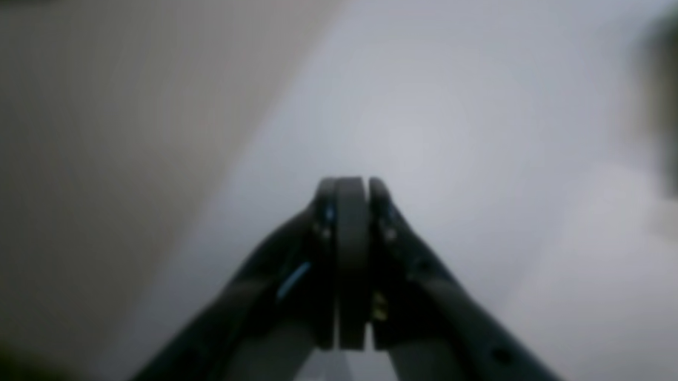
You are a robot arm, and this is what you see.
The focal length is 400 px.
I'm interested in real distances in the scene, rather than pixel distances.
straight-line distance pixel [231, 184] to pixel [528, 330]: 0.174m.
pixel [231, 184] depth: 0.240m.
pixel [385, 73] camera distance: 0.222m.
